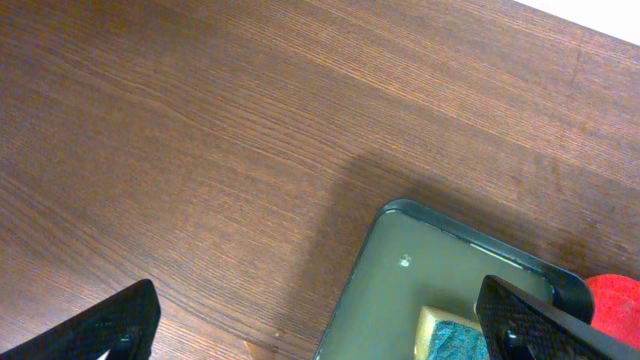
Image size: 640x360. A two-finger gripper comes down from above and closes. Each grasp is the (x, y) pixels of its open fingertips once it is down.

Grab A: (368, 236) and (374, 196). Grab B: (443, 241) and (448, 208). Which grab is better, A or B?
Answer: B

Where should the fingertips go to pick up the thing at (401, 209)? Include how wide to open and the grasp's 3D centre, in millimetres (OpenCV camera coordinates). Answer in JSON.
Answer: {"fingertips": [[469, 252], [481, 224]], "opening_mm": 27, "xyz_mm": [138, 51, 288]}

